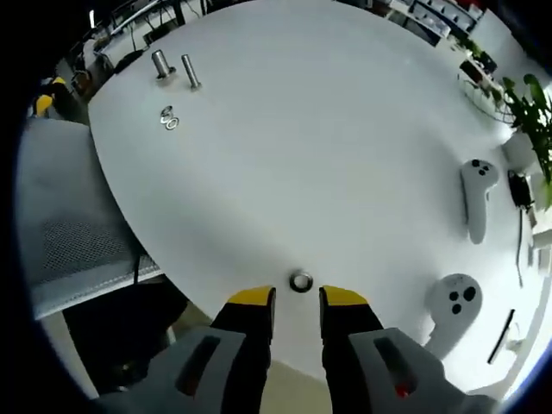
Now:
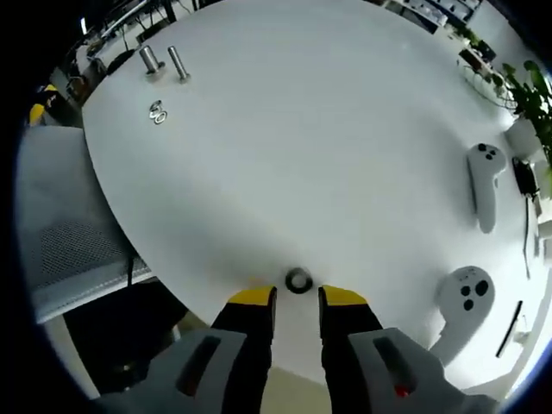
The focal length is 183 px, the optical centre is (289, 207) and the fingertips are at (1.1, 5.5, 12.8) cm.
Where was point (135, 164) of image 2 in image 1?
[146, 167]
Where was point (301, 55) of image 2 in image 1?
[307, 68]
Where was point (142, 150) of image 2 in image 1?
[153, 154]
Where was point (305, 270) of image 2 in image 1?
[307, 271]
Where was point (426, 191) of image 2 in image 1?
[420, 203]
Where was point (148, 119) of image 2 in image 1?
[159, 124]
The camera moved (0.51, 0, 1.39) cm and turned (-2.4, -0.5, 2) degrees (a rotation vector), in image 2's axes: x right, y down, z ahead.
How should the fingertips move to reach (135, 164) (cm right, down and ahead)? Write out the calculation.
Same point in image 1: (146, 167)
Lens distortion: too large to triangulate
Estimated depth ~ 14.3 cm
Right of the camera ~ -16.9 cm
Down from the camera ~ -4.7 cm
From the fingertips = (right, down, depth) - fingertips = (-16.9, -4.7, 14.3) - (1.1, 5.5, 12.8) = (-18.0, -10.2, 1.5) cm
If I closed now, would that point be between the fingertips? no
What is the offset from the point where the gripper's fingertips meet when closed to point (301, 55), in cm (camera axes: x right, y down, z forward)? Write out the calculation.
Same point in image 1: (307, 68)
Lens distortion: too large to triangulate
Estimated depth ~ 18.4 cm
Right of the camera ~ 1.6 cm
Down from the camera ~ -20.6 cm
From the fingertips = (right, down, depth) - fingertips = (1.6, -20.6, 18.4) - (1.1, 5.5, 12.8) = (0.5, -26.1, 5.6) cm
If I closed now, would that point be between the fingertips? no
